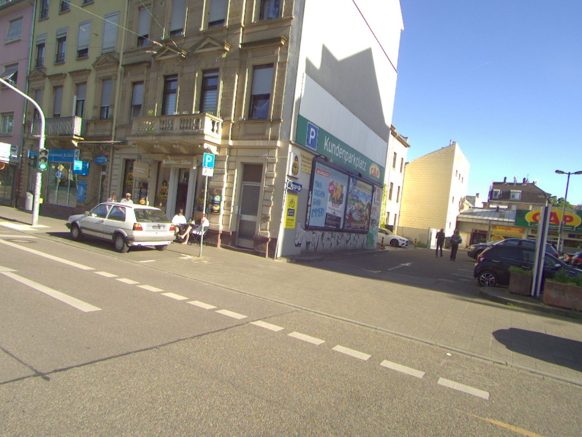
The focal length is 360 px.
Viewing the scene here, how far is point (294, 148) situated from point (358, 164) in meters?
6.45

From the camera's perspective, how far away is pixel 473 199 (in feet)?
217

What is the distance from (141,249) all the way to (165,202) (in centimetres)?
496

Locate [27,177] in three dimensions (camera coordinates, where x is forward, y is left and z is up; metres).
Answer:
(23.10, 16.84, 2.48)

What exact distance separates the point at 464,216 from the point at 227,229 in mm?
44354

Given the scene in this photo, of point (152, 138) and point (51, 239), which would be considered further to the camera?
point (152, 138)

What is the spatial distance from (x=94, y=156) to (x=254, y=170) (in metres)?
10.6

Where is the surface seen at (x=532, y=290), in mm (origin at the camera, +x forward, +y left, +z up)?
(9920, -6732, -1934)

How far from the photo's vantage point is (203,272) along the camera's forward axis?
372 inches

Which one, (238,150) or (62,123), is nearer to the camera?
(238,150)

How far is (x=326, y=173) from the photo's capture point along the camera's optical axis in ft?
51.2

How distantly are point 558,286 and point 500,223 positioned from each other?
4301cm

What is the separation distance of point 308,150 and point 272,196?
2.30 meters

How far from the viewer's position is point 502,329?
7004 mm

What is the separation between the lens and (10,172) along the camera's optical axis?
2383cm

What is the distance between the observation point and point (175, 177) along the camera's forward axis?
16.1 m

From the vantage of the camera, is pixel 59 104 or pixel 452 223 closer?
pixel 59 104

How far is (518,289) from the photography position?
9.98 meters

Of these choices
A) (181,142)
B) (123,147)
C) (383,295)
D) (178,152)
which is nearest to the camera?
(383,295)

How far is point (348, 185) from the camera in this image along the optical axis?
17827 mm

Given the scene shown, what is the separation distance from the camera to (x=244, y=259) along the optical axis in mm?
12175

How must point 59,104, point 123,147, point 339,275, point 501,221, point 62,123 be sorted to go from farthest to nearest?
1. point 501,221
2. point 59,104
3. point 62,123
4. point 123,147
5. point 339,275

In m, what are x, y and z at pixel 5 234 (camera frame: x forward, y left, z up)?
(11.88, 9.41, -0.51)
